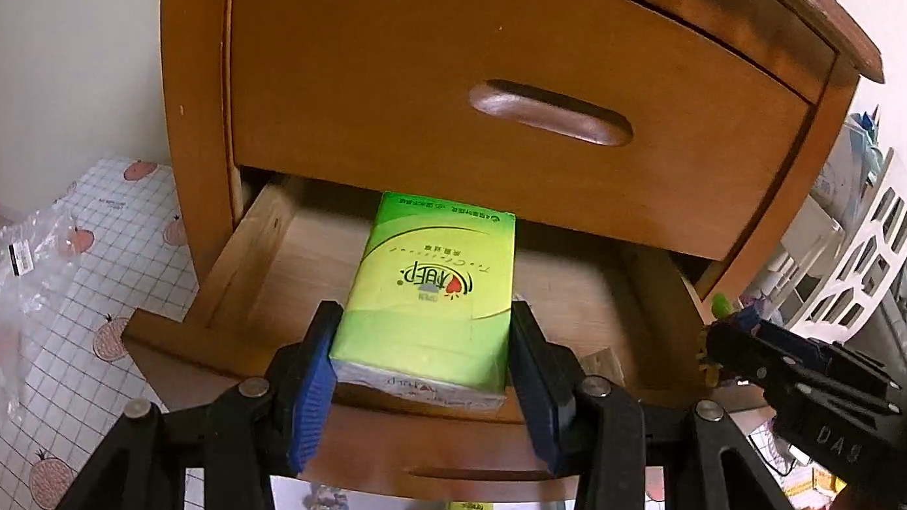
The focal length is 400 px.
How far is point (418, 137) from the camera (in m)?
0.222
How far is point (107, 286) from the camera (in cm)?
42.5
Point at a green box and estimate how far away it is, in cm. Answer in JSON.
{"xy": [423, 330], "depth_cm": 10.5}
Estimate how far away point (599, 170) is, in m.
0.224
